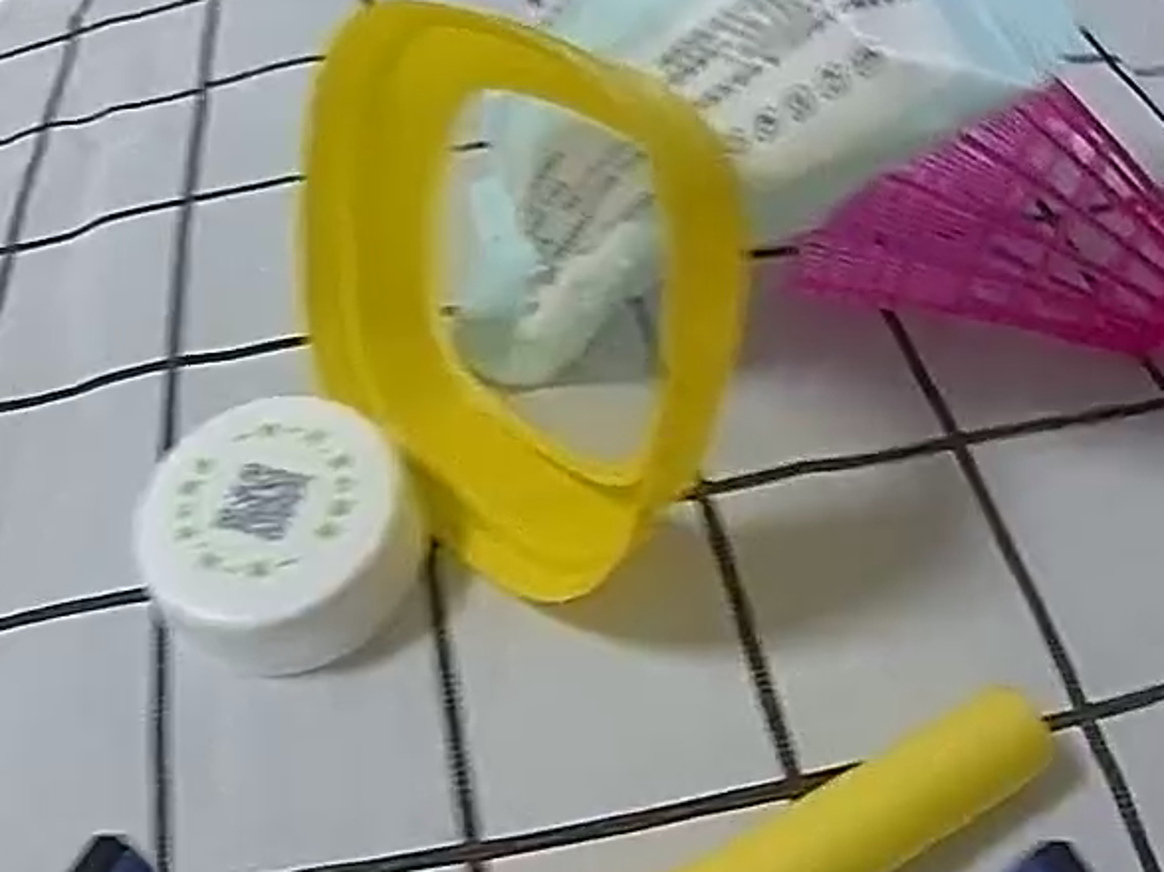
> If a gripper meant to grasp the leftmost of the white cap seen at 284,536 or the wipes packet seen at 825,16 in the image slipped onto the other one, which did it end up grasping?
the wipes packet
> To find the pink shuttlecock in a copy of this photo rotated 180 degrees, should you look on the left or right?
left
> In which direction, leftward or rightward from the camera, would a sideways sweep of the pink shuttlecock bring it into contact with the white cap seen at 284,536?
leftward
